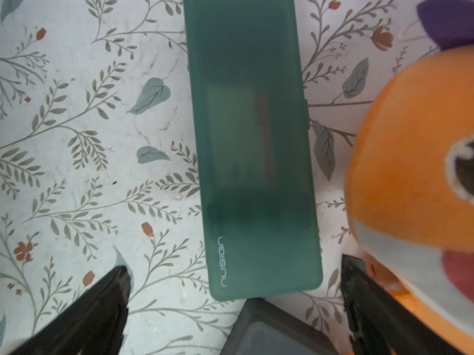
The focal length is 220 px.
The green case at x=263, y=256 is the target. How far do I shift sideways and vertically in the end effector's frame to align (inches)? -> 0.6 in to the right, 0.9 in down
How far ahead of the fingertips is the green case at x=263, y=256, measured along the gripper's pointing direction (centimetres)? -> roughly 3.1 cm
